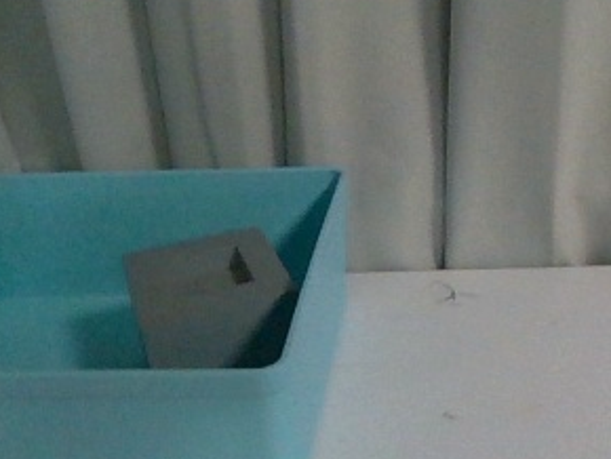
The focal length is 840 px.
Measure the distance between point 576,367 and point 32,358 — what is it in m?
0.374

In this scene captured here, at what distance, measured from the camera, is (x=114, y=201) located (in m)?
0.629

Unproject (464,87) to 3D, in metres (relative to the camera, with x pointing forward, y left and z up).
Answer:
(0.570, -0.109, 0.097)

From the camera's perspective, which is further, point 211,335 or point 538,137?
point 538,137

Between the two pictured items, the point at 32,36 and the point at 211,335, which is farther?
the point at 32,36

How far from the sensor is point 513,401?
509 millimetres

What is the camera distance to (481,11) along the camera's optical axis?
21.13 inches

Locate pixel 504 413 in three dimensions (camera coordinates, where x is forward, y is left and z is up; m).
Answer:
(0.500, -0.122, -0.113)

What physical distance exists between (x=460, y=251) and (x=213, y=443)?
299 millimetres

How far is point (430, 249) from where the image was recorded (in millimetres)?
658

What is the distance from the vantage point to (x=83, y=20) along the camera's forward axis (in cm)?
58.6

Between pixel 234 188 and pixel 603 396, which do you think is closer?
pixel 603 396

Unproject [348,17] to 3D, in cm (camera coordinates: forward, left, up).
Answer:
(56.4, -3.0, 13.9)

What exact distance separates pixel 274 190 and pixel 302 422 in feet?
0.673

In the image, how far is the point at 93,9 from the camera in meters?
0.586

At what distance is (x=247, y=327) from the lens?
492 millimetres

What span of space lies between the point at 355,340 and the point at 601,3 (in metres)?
0.281

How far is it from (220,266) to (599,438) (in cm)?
25.3

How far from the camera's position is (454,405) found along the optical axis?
51.4cm

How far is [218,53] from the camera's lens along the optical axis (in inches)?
22.97

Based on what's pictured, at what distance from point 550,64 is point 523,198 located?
110 millimetres
